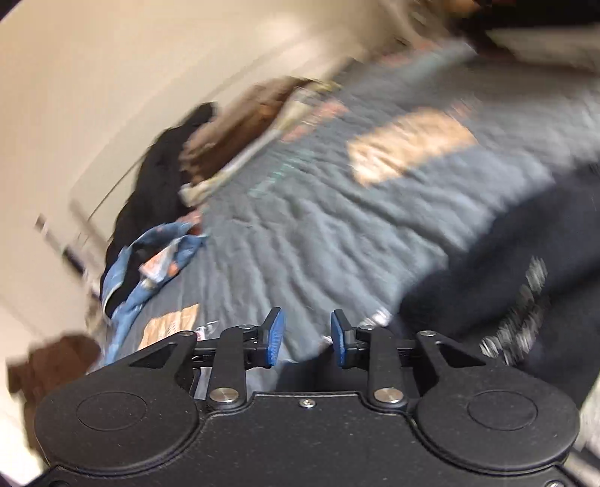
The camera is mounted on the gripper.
* **sensor-to-spot at pixel <493, 376> distance (m):** 0.063
* **range to the spot at pixel <437, 232> (m):** 0.259
* **the spot at pixel <324, 260> observed depth (m):** 0.332
